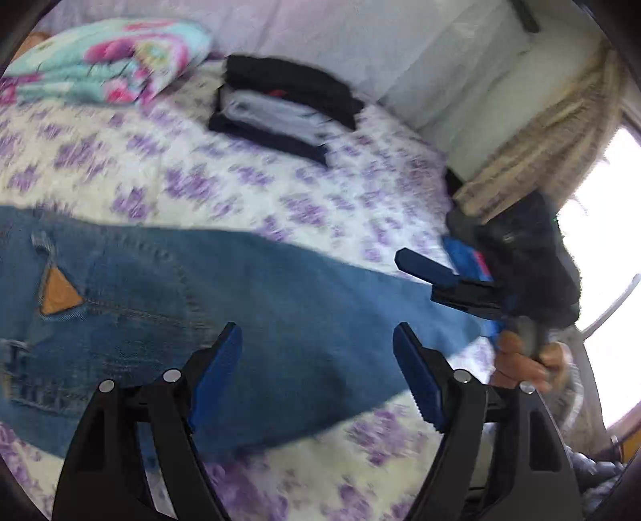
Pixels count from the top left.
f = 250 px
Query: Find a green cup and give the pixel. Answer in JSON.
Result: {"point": null}
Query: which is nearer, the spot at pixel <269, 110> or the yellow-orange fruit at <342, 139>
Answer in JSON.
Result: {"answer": null}
Query: 6 inches: is the spot at pixel <139, 104> farther than that from the camera? Answer in JSON.
Result: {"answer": true}
Query: Say how much deeper the spot at pixel <419, 298> sits than the bedspread at <240, 192>. [inches] Answer in JSON.
Result: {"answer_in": 2}
